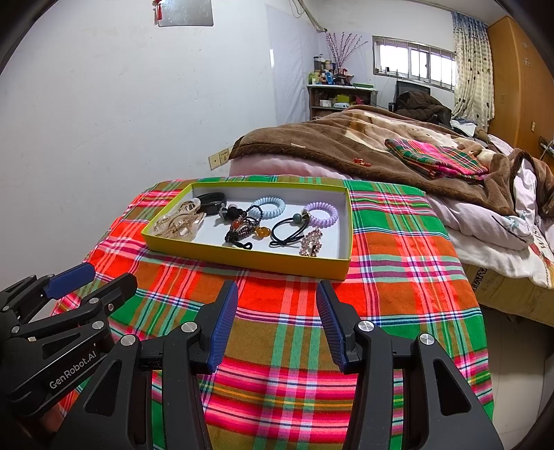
**What depth would a depth sensor at the camera report for the surface at (x=251, y=309)? Roughly is fine.**
The camera is 0.20 metres from the surface at (x=251, y=309).

**What depth would a depth sensor at the camera report for the rhinestone clip at (x=311, y=242)? Roughly is fine.**
The camera is 0.26 metres from the rhinestone clip at (x=311, y=242).

**What depth would a depth sensor at the camera report for the surface at (x=249, y=117)? Roughly is fine.**
The camera is 1.38 metres from the surface at (x=249, y=117).

